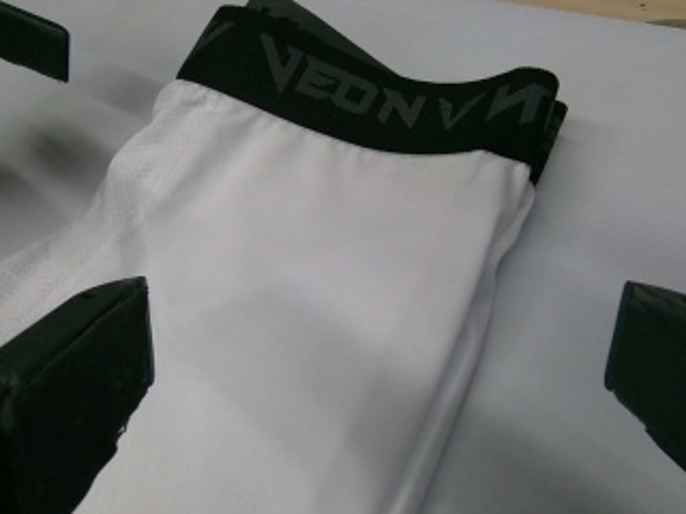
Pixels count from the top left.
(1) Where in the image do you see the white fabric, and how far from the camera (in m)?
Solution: x=307, y=322, 0.158 metres
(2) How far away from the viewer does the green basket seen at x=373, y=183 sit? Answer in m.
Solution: no green basket visible
